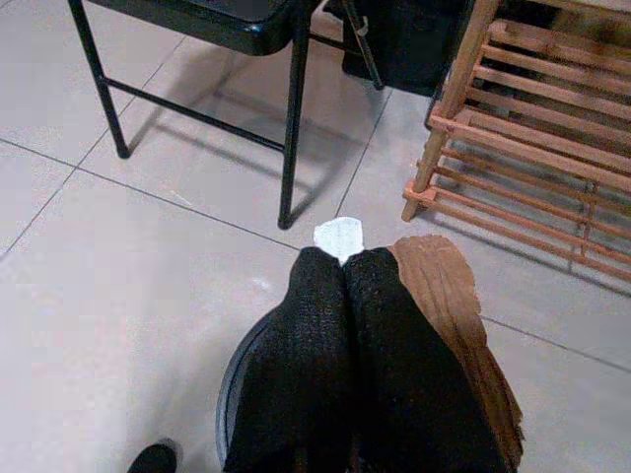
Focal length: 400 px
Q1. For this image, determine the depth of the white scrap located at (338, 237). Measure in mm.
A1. 122 millimeters.

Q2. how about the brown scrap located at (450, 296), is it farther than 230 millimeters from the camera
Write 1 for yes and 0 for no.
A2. 0

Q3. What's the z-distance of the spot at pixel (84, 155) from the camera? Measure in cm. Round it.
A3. 86 centimeters.

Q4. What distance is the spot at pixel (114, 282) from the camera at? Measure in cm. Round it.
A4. 72 centimeters.

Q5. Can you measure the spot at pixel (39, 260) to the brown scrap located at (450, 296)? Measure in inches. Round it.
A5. 33 inches.

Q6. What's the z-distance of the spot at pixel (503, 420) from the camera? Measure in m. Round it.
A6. 0.09 meters.

